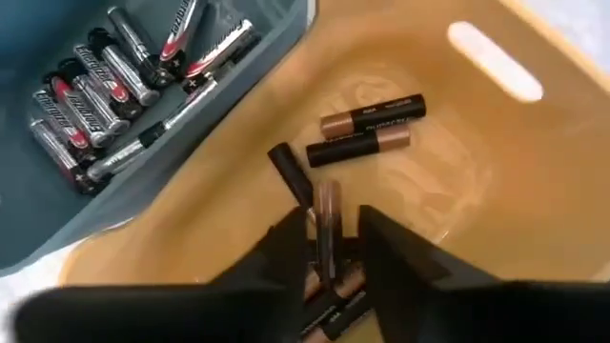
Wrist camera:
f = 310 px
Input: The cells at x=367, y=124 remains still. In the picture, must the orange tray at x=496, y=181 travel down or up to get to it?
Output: up
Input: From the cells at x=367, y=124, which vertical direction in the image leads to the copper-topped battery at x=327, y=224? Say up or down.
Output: down
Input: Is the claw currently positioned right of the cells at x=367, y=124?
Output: no
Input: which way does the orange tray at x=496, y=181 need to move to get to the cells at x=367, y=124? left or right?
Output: left
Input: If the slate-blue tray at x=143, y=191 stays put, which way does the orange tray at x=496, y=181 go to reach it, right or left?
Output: left
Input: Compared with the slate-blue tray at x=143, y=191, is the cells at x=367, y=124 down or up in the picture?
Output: up
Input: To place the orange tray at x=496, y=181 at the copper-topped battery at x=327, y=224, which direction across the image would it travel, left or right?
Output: left
